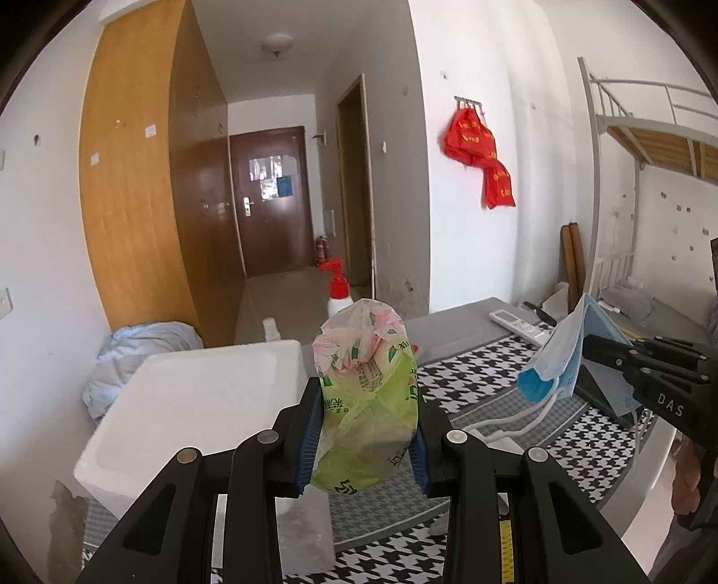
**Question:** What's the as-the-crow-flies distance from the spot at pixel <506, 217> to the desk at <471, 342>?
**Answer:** Approx. 139 centimetres.

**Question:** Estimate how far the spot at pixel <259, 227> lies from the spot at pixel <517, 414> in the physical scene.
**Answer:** Approx. 371 centimetres.

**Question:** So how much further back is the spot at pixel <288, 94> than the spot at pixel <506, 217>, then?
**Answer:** Approx. 125 centimetres.

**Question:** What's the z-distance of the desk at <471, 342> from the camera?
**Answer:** Approx. 51 centimetres.

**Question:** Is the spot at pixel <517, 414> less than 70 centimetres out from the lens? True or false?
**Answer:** True.

